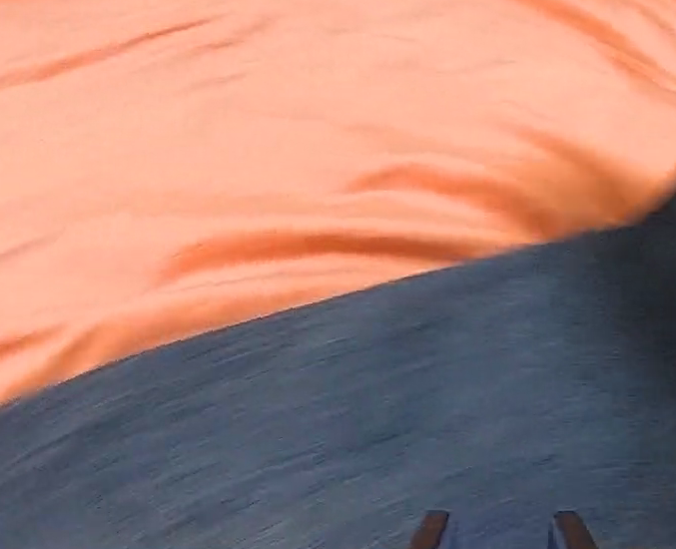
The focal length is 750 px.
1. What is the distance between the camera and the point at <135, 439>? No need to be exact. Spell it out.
Thirty-three centimetres
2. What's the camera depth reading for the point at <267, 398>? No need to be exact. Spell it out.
Thirty-five centimetres
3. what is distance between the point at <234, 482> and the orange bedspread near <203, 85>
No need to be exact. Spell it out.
Thirty-four centimetres
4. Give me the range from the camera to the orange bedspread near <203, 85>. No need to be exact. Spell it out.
Fifty-six centimetres
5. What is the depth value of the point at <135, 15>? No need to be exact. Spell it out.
Sixty-seven centimetres
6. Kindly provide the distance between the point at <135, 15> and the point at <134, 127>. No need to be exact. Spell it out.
Twenty-one centimetres
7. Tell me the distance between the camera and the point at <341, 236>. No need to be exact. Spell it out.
Forty-two centimetres
